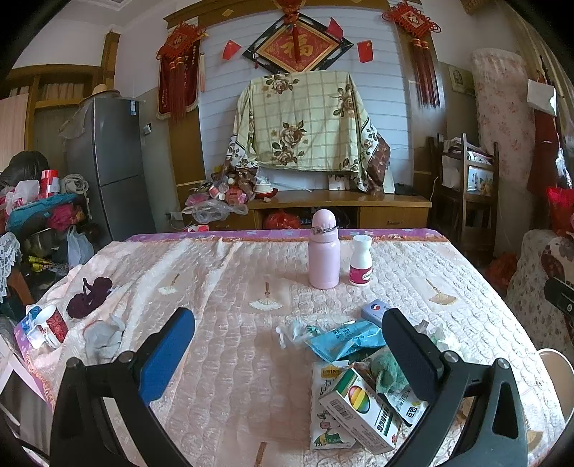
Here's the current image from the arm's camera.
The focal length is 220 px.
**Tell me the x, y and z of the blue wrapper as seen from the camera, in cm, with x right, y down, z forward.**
8.5, 13.4, 29.0

